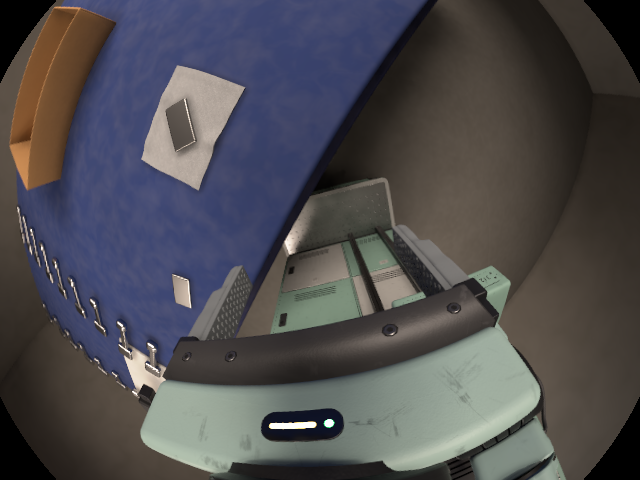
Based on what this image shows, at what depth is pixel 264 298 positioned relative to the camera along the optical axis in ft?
4.571

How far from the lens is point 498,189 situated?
1.112m

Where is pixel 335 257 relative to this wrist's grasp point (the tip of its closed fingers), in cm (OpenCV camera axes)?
(6.7, 6.1, 75.6)

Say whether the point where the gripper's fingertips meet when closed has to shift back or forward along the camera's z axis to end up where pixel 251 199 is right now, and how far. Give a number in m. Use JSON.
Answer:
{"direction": "forward", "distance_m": 0.198}

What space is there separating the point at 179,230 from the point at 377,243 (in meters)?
0.767

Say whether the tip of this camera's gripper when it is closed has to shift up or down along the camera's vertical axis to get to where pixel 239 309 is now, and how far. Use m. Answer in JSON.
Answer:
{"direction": "down", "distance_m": 0.032}

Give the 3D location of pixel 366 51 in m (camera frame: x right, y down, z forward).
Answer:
(0.077, -0.311, 0.252)

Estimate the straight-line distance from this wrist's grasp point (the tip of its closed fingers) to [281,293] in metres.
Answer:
0.664

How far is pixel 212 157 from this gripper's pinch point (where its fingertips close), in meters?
0.291

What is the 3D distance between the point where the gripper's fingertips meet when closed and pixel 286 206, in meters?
0.224

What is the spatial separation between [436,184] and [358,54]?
1058mm

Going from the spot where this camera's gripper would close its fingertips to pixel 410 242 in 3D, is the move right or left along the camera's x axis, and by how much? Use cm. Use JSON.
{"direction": "right", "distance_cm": 5.4}

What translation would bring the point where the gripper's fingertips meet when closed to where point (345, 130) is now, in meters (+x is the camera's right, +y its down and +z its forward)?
(0.049, -0.217, 0.211)

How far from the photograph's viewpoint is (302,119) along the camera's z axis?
30.1 cm

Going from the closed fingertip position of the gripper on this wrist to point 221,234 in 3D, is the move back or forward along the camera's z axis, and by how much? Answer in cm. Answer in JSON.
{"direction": "forward", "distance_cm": 22.2}

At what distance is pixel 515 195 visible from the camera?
1125mm

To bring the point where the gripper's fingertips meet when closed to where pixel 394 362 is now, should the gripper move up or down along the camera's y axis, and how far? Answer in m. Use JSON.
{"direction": "down", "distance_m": 0.017}

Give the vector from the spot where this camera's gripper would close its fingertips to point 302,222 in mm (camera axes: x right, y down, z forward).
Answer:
(-82, -97, 867)

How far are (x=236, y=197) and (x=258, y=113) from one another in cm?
14.8

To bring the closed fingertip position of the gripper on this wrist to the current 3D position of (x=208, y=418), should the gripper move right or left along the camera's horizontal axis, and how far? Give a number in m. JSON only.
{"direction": "left", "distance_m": 0.028}
